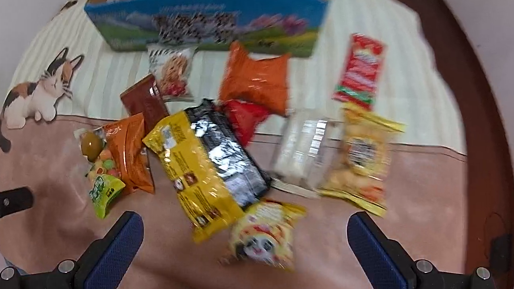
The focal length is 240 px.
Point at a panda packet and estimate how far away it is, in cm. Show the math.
Location: (265, 239)
Edges: (234, 225), (293, 237)
Size in the image = sqrt((293 - 234)**2 + (237 - 225)**2) = 60 px
True size ~ 7.3 cm
Depth = focal length * true size / size in the image = 240 * 7.3 / 60 = 29.2 cm
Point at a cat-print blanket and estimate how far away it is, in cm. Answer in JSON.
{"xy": [60, 183], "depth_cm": 32.9}
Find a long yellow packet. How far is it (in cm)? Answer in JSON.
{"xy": [199, 175], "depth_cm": 30.1}
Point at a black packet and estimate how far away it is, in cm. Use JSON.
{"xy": [231, 151], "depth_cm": 31.1}
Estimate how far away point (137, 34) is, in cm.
33.1
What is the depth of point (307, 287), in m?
0.250
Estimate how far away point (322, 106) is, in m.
0.342
